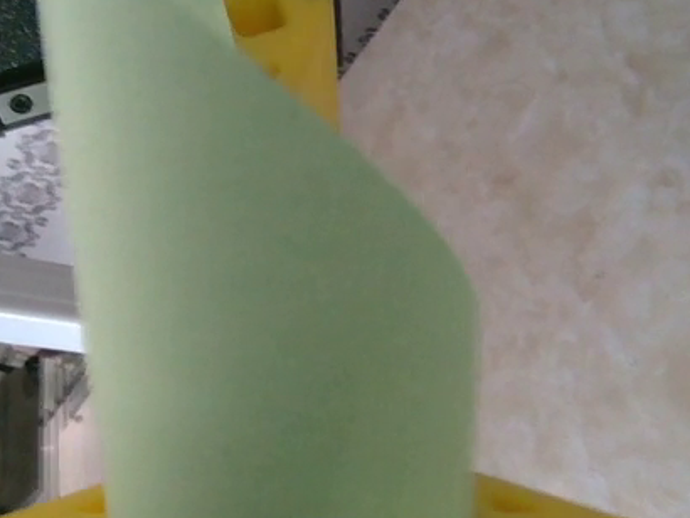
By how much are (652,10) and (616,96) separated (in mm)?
62

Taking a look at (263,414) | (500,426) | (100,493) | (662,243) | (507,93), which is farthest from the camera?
(507,93)

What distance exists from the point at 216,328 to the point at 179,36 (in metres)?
0.024

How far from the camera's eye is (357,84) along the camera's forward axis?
2.224 ft

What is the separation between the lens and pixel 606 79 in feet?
1.493

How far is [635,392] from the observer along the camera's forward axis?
376mm

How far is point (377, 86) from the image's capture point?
649 mm

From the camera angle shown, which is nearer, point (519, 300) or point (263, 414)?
point (263, 414)

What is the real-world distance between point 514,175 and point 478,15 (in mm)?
171

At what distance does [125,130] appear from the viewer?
5.4 cm

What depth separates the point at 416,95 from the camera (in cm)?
60.1

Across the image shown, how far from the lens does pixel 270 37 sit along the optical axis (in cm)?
11.8

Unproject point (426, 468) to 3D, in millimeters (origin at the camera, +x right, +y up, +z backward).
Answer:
(8, -20, -64)

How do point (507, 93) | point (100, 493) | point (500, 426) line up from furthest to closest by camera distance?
point (507, 93), point (500, 426), point (100, 493)

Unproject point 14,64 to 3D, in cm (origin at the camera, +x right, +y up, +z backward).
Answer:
(-8.2, 4.8, -15.7)

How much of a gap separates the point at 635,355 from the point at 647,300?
33 millimetres

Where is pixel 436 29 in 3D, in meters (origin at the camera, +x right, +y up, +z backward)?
(0.083, 0.211, -0.611)

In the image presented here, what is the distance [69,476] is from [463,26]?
0.789 meters

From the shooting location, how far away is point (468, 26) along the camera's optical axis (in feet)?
1.895

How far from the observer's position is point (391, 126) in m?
0.612

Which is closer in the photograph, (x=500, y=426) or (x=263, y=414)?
(x=263, y=414)

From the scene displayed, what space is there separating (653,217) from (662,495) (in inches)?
6.13
